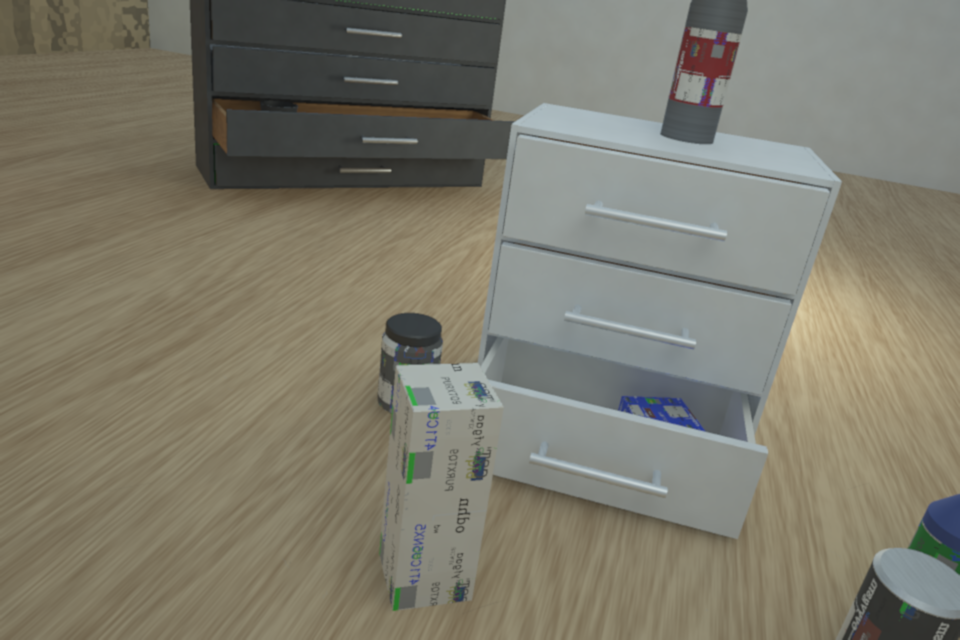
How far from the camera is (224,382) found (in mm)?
908

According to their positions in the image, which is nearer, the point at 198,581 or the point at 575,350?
the point at 198,581

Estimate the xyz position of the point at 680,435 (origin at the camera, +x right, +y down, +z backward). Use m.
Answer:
(0.200, 0.115, -0.718)

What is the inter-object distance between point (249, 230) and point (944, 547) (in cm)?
121.8

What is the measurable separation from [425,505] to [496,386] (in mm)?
203

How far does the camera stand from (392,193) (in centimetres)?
177.9

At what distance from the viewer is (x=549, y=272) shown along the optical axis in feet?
2.605

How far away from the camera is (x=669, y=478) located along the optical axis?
0.740 m

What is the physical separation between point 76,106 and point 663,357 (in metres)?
2.120

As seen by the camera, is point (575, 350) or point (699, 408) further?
point (699, 408)

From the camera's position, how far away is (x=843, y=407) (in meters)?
1.060

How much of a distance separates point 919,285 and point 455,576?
1483 mm

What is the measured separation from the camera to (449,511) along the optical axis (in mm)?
584

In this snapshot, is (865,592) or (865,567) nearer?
(865,592)

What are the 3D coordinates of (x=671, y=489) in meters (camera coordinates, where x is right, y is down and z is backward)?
(0.198, 0.175, -0.744)

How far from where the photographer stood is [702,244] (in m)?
0.741

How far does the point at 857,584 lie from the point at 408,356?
526mm

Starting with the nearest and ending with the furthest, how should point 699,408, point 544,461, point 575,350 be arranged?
point 544,461 → point 575,350 → point 699,408

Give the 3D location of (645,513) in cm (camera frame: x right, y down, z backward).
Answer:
(17.5, 20.5, -76.3)

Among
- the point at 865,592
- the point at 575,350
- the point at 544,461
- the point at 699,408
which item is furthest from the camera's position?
the point at 699,408

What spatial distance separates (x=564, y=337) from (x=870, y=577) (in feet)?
1.223

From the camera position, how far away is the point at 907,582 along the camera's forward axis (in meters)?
0.569

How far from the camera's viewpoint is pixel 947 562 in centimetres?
66.7
